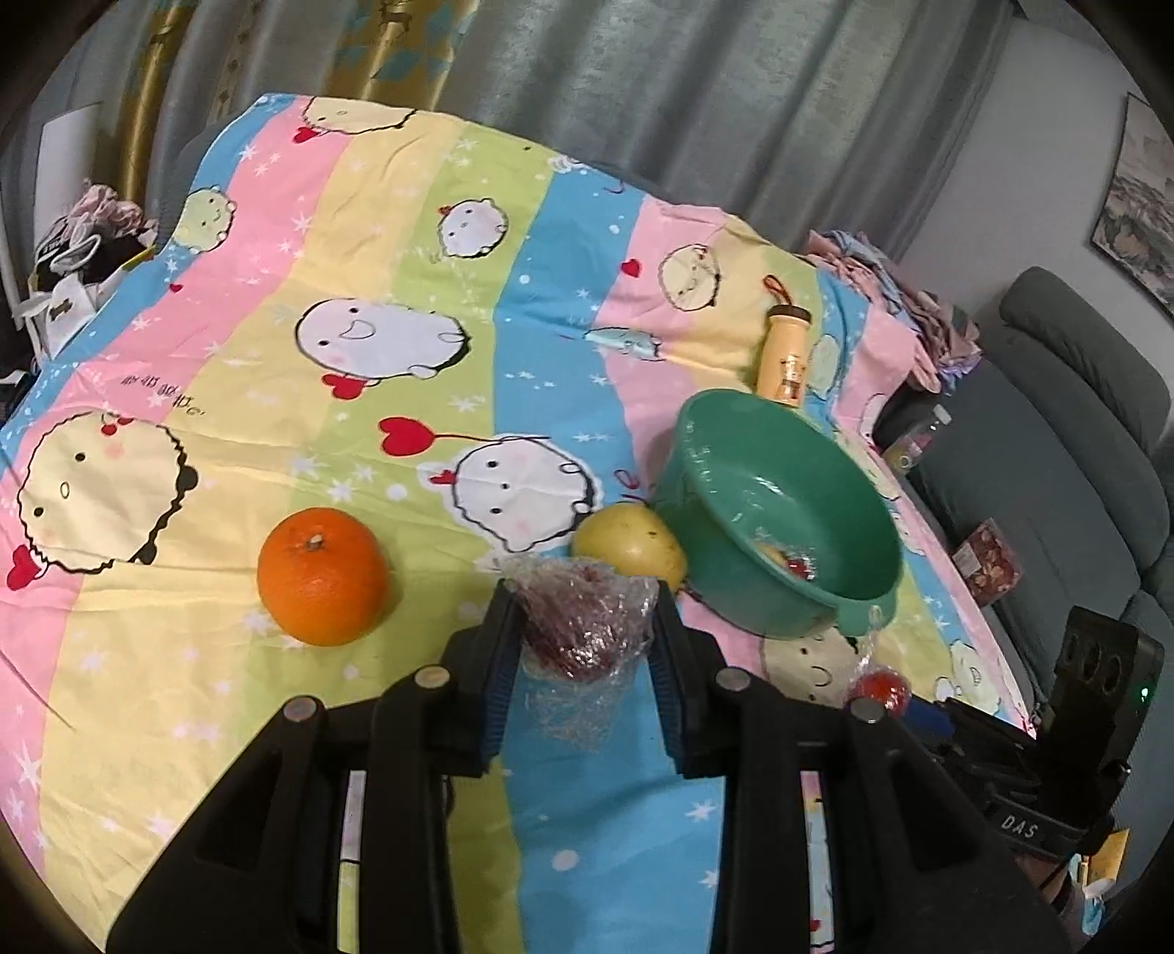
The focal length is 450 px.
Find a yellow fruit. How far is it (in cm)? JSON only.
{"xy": [629, 538], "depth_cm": 23.8}
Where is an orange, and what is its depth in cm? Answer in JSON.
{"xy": [323, 577], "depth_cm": 16.0}
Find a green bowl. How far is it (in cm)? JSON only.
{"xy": [752, 475], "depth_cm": 39.5}
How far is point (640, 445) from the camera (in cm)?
38.6
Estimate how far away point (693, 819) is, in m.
0.169
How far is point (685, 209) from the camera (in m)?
0.501
